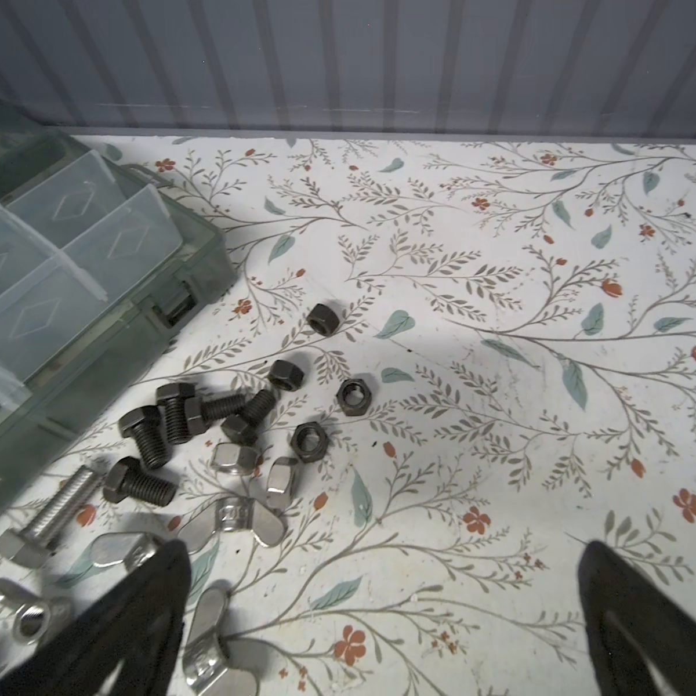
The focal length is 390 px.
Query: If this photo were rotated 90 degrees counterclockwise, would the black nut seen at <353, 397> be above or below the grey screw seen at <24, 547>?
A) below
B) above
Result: B)
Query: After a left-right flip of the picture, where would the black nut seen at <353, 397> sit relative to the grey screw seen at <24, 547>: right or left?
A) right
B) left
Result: B)
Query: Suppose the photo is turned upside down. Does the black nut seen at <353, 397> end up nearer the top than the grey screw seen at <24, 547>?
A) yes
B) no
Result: B)
